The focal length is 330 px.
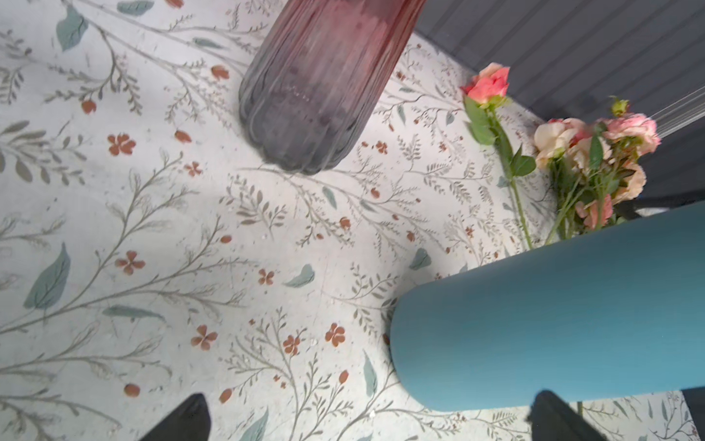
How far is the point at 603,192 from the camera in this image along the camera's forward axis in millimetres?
487

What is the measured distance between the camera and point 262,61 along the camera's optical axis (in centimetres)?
23.4

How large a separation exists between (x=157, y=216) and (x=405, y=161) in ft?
0.823

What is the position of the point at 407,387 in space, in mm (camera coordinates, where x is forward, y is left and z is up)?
(253, -44, -122)

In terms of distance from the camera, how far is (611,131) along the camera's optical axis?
20.17 inches

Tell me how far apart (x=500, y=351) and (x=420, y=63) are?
408 mm

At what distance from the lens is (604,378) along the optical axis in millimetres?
154

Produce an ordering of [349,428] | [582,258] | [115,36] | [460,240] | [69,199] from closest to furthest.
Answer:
[582,258]
[69,199]
[349,428]
[115,36]
[460,240]

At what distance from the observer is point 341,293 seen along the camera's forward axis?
271 mm

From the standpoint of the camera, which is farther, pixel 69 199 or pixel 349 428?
pixel 349 428

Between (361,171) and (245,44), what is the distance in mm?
158

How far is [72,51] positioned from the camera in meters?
0.239

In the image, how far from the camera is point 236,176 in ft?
0.865

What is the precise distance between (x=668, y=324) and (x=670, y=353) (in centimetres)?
1.3

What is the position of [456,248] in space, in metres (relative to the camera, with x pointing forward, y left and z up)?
(0.363, -0.118, -0.030)

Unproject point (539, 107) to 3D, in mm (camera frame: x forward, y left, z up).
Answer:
(666, -393, 220)

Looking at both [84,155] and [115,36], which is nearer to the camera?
[84,155]

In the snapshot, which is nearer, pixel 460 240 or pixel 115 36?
pixel 115 36

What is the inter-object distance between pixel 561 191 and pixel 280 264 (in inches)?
19.62

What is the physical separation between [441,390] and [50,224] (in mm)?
262

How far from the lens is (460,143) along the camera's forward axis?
0.450 meters

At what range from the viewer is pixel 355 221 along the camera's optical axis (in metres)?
0.308

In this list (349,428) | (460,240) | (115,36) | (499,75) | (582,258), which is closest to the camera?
(582,258)
